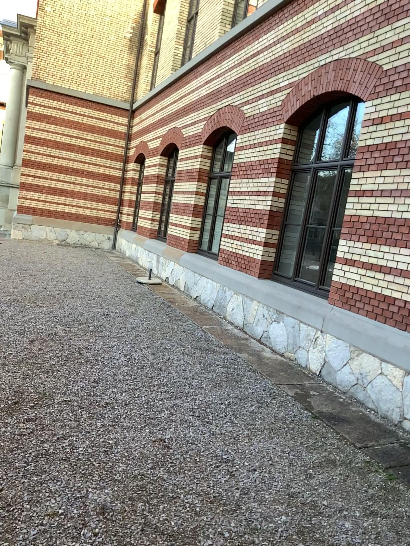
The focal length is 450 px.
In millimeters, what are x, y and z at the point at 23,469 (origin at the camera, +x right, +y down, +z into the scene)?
(-1081, 1211, 2701)

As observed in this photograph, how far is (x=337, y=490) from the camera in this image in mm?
2939

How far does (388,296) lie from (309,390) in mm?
1241

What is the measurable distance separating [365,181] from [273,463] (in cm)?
317

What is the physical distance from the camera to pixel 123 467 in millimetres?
2865

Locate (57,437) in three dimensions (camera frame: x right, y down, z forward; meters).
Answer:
(-1.01, 1.17, 3.11)

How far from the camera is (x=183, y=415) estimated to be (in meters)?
3.71

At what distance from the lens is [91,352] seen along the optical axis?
4934 millimetres

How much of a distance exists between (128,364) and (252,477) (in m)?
2.13

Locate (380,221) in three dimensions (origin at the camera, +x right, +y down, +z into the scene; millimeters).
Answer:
(1806, -465, 4637)

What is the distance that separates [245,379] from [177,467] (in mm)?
1921

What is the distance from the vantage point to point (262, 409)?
159 inches

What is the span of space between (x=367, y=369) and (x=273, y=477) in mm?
2009

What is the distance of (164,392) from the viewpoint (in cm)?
415

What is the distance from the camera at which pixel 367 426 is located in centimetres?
396

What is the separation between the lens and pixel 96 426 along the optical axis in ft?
10.9

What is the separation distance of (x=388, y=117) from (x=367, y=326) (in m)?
2.19

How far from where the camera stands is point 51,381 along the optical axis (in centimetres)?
402
